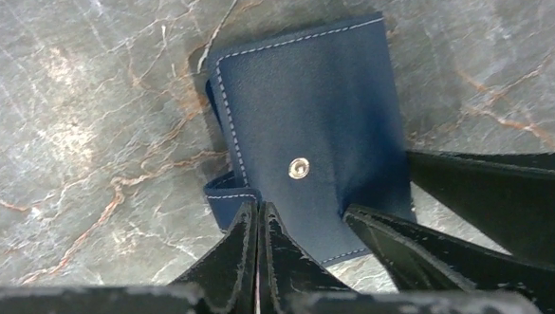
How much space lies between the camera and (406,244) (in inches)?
5.77

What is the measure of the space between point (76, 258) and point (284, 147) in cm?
10.1

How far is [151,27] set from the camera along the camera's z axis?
15.3 cm

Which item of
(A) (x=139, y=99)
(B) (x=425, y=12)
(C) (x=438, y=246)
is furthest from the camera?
(B) (x=425, y=12)

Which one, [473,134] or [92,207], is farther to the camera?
[473,134]

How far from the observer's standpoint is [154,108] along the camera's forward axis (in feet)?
0.531

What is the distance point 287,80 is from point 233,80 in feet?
0.068

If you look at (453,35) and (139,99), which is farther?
(453,35)

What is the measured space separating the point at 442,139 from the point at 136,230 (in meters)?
0.150

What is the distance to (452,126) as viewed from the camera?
202mm

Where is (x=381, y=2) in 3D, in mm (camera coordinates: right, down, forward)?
(44, -65, 175)

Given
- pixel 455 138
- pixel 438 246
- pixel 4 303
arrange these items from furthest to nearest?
pixel 455 138
pixel 438 246
pixel 4 303

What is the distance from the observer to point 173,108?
0.164m

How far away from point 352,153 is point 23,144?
0.129 m

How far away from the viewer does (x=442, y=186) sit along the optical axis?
17.7 centimetres

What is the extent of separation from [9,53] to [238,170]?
3.66 inches

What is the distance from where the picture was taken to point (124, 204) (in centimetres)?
17.0

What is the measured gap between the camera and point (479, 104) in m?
0.203

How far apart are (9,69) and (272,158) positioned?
0.102m

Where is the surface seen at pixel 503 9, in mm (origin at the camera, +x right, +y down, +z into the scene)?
(103, -67, 191)

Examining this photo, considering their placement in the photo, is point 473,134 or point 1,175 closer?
point 1,175

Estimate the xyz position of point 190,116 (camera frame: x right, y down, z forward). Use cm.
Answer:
(-3.6, -1.7, 16.7)

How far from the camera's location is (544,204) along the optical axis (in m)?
0.145
